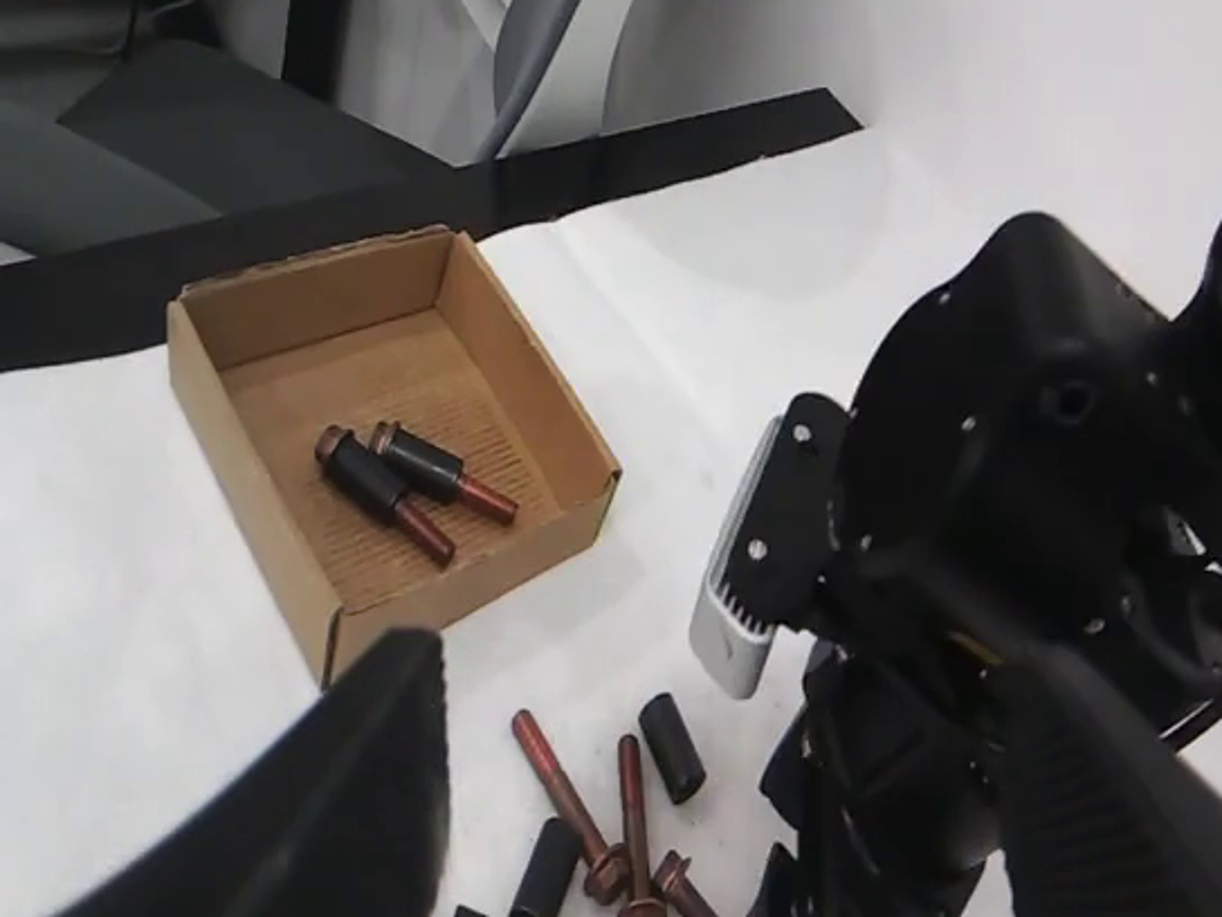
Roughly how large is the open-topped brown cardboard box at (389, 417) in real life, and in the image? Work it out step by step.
Real size ≈ 16.3 cm
Edges: (309, 257), (483, 605)
Size in pixels = √((483 - 309)² + (605 - 257)²) = 389 px
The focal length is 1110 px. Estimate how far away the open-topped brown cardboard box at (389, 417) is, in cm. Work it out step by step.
Distance from the camera = focal length × real size / size in pixels = 1110 × 16.3 / 389 = 46.5 cm
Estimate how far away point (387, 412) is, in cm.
48.3
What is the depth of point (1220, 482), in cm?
19.6
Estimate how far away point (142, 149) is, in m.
0.915
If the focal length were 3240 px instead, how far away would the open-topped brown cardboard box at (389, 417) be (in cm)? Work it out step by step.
Distance from the camera = focal length × real size / size in pixels = 3240 × 16.3 / 389 = 135.8 cm
